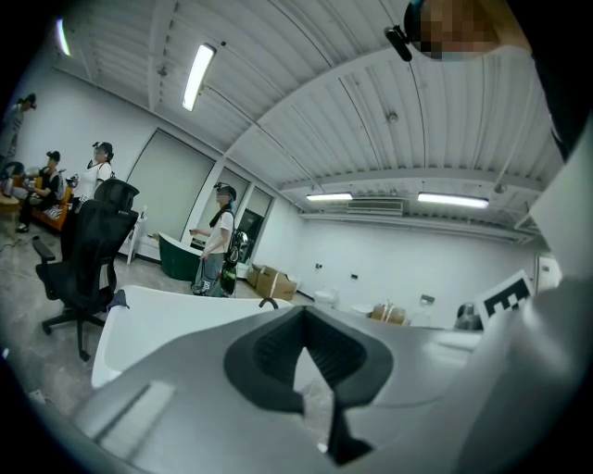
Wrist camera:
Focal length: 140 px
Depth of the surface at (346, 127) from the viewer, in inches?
60 in
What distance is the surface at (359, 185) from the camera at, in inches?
104 in
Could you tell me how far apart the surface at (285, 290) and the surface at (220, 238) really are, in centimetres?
214 cm
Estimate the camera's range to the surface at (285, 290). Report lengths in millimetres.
3048 mm
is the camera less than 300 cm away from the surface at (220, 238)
yes
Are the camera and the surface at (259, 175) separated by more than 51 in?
yes
